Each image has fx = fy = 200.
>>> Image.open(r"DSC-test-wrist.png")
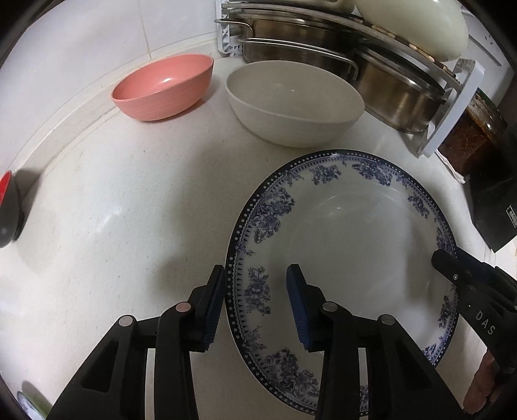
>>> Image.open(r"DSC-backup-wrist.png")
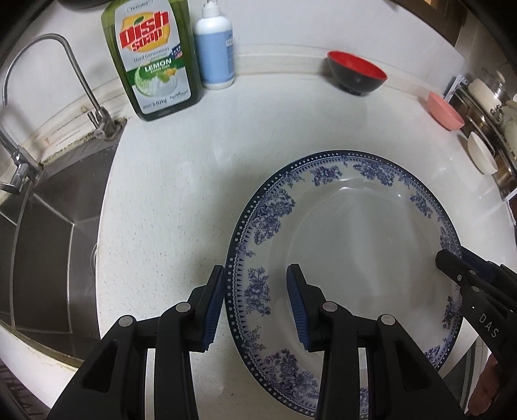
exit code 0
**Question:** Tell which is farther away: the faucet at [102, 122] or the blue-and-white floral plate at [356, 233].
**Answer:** The faucet.

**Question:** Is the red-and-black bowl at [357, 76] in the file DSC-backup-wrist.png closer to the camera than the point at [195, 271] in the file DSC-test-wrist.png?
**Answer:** No.

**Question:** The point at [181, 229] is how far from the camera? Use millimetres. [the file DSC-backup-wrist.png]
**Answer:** Approximately 176 mm.

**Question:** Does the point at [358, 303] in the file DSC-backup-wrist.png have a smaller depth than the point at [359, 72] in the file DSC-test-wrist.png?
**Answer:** Yes.

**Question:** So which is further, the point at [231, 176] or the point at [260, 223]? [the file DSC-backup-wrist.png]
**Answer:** The point at [231, 176].

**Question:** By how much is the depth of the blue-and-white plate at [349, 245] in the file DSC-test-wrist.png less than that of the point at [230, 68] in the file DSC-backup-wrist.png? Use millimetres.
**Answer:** 115 mm.

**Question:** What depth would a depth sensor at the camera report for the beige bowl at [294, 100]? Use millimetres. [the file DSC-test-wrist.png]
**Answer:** Approximately 194 mm.

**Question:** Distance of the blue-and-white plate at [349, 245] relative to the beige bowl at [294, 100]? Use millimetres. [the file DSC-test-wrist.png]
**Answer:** Approximately 167 mm.

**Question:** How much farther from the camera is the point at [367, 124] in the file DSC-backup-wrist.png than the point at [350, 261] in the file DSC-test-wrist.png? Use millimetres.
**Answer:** 122 mm.

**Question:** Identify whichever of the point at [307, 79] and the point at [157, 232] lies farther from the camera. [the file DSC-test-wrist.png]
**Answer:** The point at [307, 79].

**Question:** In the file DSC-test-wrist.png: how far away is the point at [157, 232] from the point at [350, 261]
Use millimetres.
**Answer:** Approximately 144 mm.

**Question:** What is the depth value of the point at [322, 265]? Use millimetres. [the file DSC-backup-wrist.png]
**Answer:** Approximately 132 mm.

